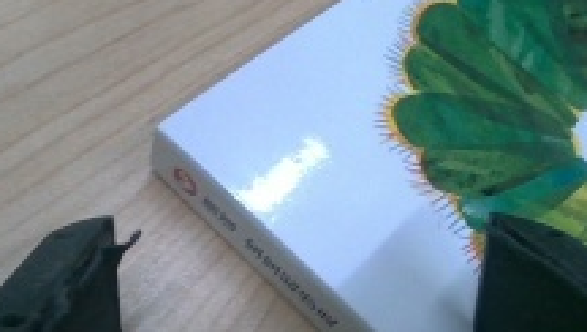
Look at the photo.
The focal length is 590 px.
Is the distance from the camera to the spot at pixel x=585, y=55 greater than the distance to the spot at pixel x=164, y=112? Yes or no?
Yes.
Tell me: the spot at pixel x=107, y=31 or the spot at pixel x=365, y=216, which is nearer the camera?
spot at pixel x=365, y=216
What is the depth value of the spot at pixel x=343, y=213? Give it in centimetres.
11.2
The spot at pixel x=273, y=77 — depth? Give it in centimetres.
12.1
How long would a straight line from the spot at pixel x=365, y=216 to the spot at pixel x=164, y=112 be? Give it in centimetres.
5.2
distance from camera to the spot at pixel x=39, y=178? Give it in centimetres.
11.6
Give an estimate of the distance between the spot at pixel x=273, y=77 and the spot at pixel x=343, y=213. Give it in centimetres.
3.1
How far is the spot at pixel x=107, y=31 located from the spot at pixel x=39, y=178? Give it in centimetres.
4.3
